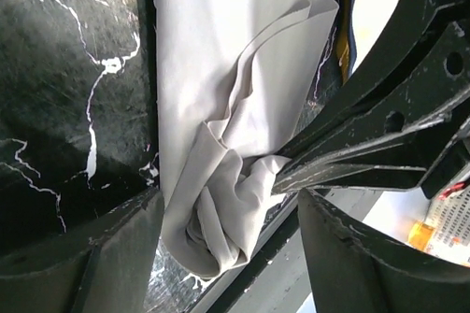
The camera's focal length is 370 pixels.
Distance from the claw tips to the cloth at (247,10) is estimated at 7.5cm.
